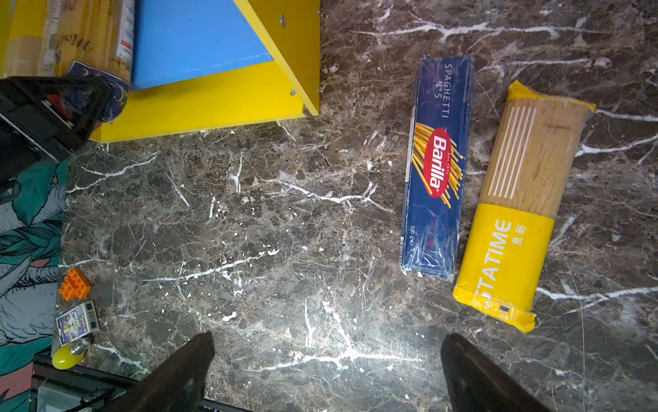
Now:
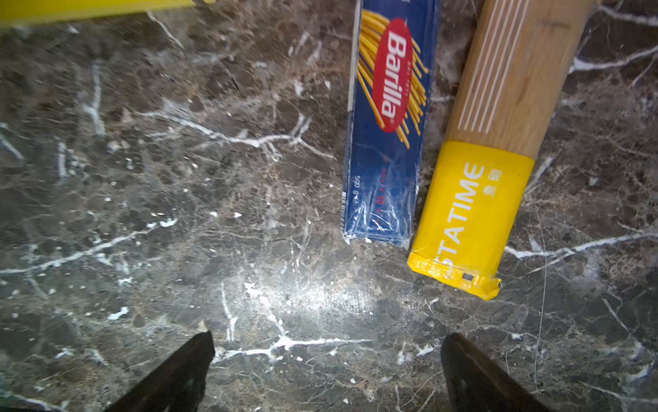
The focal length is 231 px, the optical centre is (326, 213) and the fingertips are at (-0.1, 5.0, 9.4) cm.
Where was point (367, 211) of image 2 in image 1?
[420, 251]
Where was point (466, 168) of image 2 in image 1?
[497, 223]
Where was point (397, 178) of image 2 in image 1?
[442, 228]
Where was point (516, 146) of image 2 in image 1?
[536, 209]
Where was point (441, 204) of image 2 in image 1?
[479, 249]
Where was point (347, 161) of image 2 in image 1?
[404, 215]
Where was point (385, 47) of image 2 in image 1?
[431, 144]
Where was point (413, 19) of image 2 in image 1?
[450, 127]
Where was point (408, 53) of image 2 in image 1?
[447, 148]
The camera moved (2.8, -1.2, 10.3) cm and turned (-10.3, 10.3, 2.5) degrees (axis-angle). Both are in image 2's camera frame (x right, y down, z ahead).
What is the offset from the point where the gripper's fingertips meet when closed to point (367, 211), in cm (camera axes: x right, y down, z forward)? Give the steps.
Match in image 1: (420, 251)
Lens distortion: small
Without the rotation = (420, 251) rotated by (10.3, -10.3, -2.5) degrees = (374, 205)
Parallax in x = 374 - 367 = 7 px, too small to triangulate
Depth by eye: about 20.7 cm
Right of the camera = (x - centre x) * depth / focal length = (367 - 326) * 20.7 / 231 = 3.7 cm
Down from the camera = (y - centre y) * depth / focal length = (211 - 213) * 20.7 / 231 = -0.2 cm
From the fingertips = (right, down, depth) - fingertips = (3.7, -0.2, 20.7) - (-0.1, 5.0, 9.4) = (3.8, -5.2, 11.3) cm
Would the fingertips close on that exact spot? no
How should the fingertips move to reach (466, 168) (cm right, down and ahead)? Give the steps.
Match in image 1: (497, 223)
Lens distortion: small
Without the rotation = (497, 223) rotated by (10.3, -10.3, -2.5) degrees = (440, 176)
Parallax in x = 440 - 466 = -26 px
Pixels from centre = 440 - 326 = 114 px
Depth = (focal length * move right - pixels from centre * move ahead) / parallax = (231 * 2.8 - 114 * 10.3) / (-26) = (646.8 - 1174.2) / (-26) = -527.4 / (-26) = 20.3 cm
Right of the camera: about 12.3 cm
Down from the camera: about -3.6 cm
From the fingertips = (right, down, depth) - fingertips = (12.3, -3.6, 20.3) - (-0.1, 5.0, 9.4) = (12.4, -8.6, 10.9) cm
Would the fingertips close on that exact spot? no
